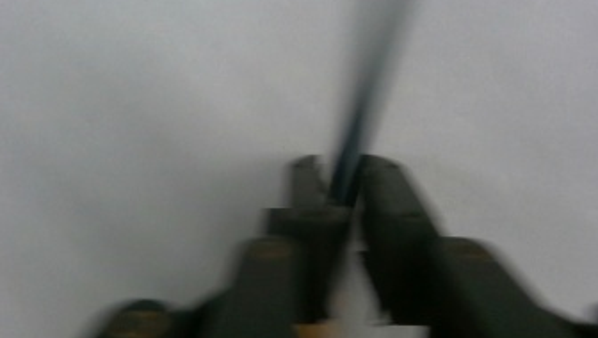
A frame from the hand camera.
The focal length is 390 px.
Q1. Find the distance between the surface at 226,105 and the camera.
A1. Estimated at 112 mm.

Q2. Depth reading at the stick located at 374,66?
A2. Close to 111 mm.

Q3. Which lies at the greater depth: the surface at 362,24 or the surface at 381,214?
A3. It's the surface at 362,24.

